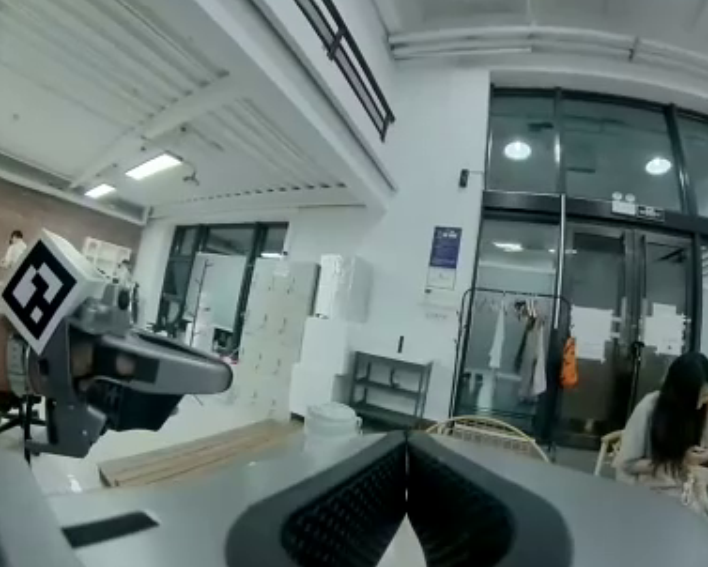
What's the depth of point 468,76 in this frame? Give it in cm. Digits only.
303.1

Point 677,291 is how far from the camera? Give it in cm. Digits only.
177.2

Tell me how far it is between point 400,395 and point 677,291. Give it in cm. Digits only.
312.3

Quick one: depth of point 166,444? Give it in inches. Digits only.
75.8

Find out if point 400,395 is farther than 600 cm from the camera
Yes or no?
no

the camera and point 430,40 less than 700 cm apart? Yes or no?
yes

